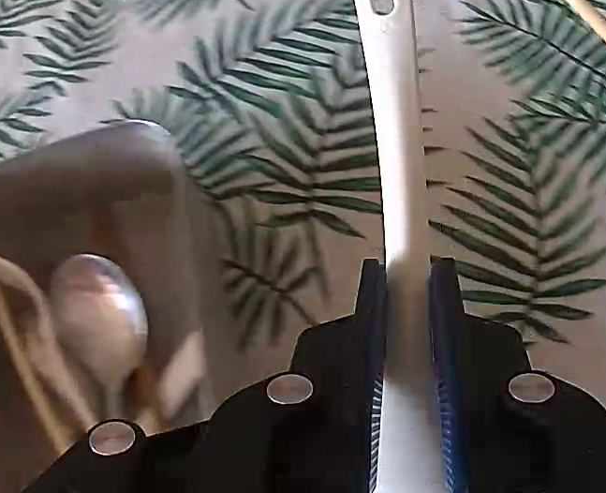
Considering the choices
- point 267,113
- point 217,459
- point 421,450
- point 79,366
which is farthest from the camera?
point 267,113

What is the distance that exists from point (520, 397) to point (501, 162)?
18.7 centimetres

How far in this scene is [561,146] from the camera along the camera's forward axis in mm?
241

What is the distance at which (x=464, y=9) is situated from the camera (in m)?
0.29

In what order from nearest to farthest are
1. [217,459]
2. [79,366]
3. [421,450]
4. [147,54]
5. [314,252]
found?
1. [217,459]
2. [421,450]
3. [79,366]
4. [314,252]
5. [147,54]

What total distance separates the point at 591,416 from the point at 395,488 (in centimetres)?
5.7

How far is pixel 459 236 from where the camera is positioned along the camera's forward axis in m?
0.23

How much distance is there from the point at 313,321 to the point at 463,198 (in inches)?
3.27

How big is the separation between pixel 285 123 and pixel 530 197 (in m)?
0.12

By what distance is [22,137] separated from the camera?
1.025 feet

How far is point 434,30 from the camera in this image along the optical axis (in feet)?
0.94

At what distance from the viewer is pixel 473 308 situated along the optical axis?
0.22 meters

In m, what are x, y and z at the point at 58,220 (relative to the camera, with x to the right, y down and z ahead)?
(-0.122, -0.008, 0.270)

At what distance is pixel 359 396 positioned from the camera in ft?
0.29

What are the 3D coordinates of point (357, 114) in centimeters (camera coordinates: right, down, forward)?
(2.6, -6.3, 27.1)

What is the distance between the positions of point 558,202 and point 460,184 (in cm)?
4.4

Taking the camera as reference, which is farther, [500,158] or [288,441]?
[500,158]

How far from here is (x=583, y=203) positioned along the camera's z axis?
228 mm

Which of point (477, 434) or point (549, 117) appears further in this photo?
point (549, 117)

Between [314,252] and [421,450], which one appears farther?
[314,252]

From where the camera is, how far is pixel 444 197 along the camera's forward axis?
0.800 ft

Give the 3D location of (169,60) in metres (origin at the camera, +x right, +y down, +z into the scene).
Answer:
(-0.079, -0.103, 0.314)

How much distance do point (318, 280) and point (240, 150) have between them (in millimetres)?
79
